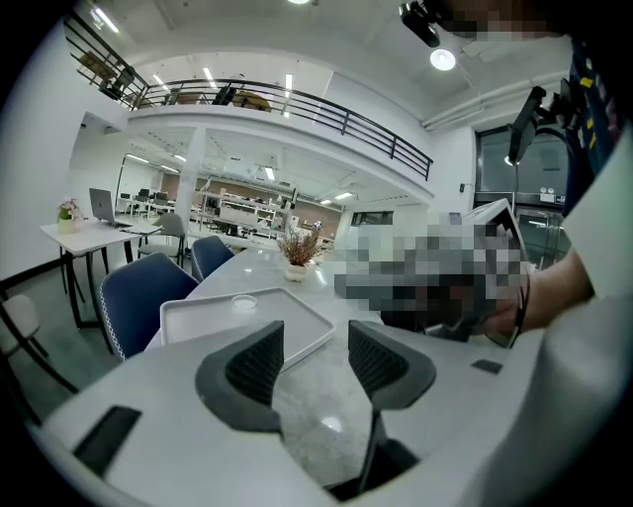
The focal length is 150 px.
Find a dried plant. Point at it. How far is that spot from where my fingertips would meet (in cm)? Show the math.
Where the fingertips would meet: pixel (326, 320), depth ≈ 11.0 cm
Dried plant: pixel (298, 247), depth ≈ 63.4 cm
Forward = object depth − fingertip depth = 63.4 − 11.0 = 52.4 cm
Right of the fingertips ≈ -8.6 cm
Down from the fingertips ≈ -7.3 cm
Total distance = √(forward² + right² + down²) = √(52.4² + (-8.6)² + (-7.3)²) = 53.6 cm
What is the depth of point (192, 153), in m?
1.955
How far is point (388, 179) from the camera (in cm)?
288.7
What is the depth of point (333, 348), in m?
0.352
